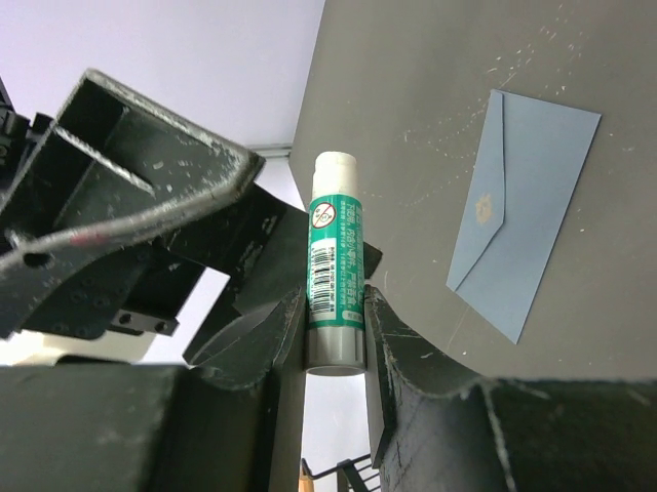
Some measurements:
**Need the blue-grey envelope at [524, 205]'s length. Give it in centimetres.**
Looks like 21.8cm.

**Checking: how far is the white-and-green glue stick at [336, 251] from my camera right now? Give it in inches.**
Around 5.2in.

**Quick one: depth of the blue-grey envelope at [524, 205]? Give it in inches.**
Estimated at 14.1in.

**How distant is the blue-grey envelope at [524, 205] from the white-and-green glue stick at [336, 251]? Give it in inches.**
About 11.3in.

